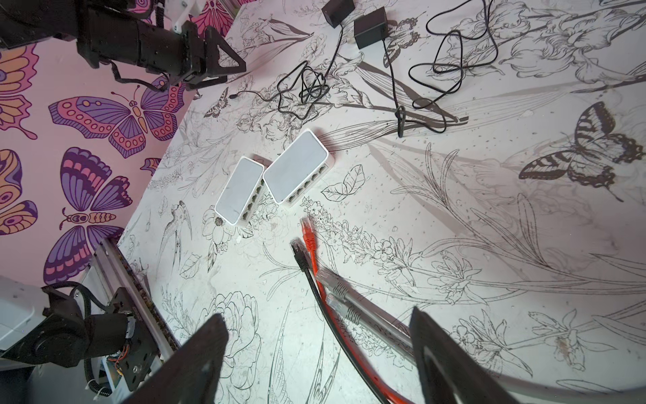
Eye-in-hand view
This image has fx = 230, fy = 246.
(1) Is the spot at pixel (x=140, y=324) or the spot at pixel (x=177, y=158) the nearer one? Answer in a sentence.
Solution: The spot at pixel (x=140, y=324) sits closer.
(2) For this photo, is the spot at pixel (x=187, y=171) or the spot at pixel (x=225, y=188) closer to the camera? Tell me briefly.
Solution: Closer: the spot at pixel (x=225, y=188)
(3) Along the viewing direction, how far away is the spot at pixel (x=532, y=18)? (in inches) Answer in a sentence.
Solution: It's 10.3 in away.
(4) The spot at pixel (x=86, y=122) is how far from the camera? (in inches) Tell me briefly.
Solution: Estimated at 20.8 in.
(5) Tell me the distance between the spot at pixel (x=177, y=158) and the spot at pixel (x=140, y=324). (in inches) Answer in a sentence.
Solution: My estimate is 13.3 in.
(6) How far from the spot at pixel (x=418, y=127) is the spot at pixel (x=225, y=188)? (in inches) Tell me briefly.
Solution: Approximately 12.4 in.
